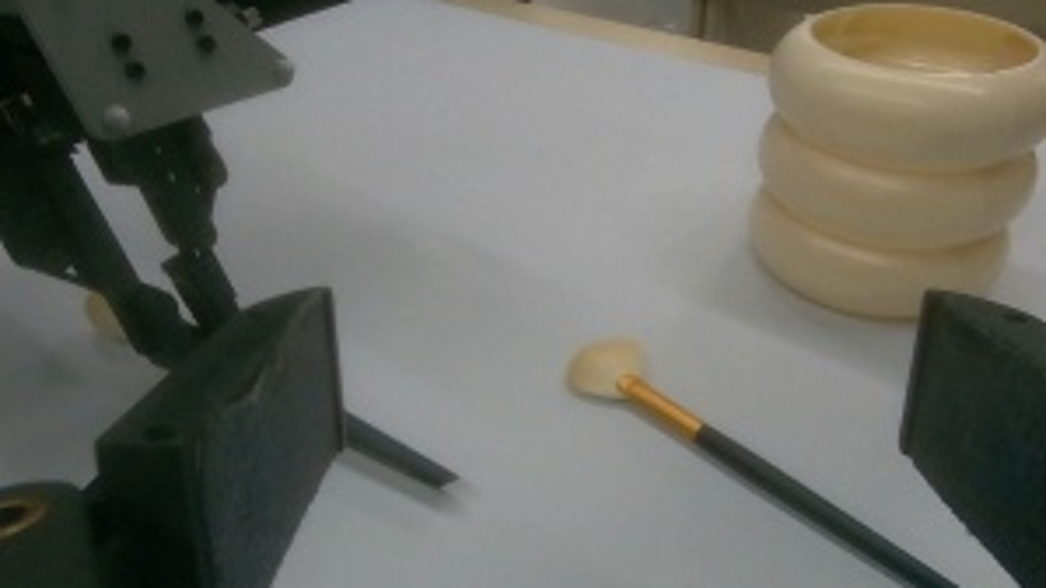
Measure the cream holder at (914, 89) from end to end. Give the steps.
True span ≈ 13.1 cm
Edges: (884, 315), (930, 7)
Span in pixels = √((930 - 884)² + (315 - 7)²) = 311 px
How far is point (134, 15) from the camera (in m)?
0.191
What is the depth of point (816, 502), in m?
0.228
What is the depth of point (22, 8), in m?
0.176
